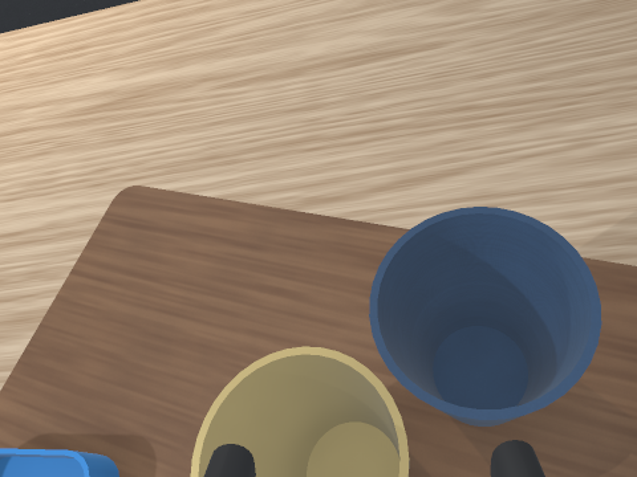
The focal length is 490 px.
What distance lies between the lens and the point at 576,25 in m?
0.341

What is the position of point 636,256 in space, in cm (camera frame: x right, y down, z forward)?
(17.3, 1.0, 25.4)

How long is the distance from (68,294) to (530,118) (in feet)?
1.103

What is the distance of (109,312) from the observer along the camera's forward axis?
0.337 meters

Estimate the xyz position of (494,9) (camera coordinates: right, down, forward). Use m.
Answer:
(0.136, -0.178, 0.371)

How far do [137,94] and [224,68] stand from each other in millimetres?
82

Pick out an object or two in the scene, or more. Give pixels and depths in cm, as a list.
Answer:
- cup [307, 419]: 23.4 cm

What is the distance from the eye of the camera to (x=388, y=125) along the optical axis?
0.346 metres

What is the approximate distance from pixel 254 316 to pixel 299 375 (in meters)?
0.108

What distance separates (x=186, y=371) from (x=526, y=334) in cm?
19.4

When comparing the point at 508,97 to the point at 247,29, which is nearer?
the point at 508,97

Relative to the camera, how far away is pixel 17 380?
0.331 m

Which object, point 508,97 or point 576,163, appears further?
point 508,97

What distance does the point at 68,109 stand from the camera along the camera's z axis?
1.503ft

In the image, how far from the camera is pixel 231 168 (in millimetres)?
368

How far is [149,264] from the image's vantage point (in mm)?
346

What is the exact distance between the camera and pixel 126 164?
0.402 metres

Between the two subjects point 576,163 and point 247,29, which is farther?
point 247,29
